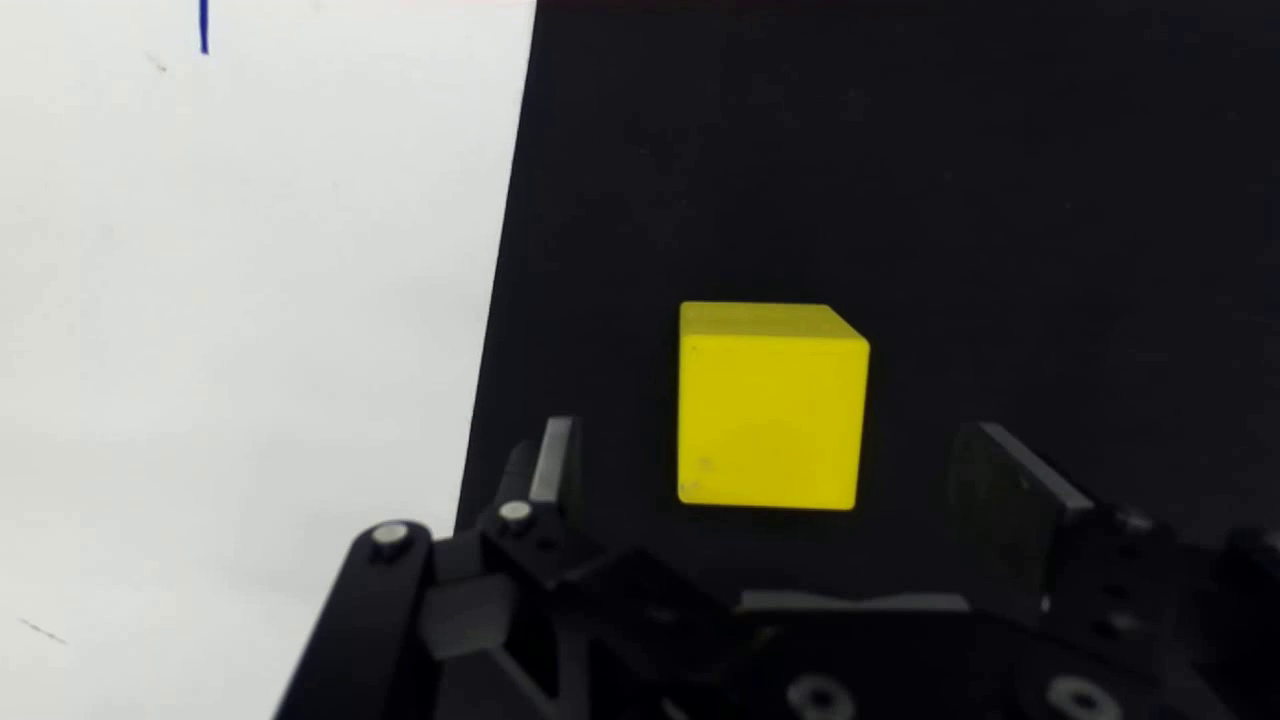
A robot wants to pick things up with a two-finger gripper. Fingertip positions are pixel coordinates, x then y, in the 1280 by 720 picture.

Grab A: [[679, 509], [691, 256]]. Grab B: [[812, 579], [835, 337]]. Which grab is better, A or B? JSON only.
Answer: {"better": "A", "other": "finger_hits_object"}

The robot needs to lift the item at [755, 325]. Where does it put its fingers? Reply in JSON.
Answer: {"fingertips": [[645, 388], [877, 395]]}

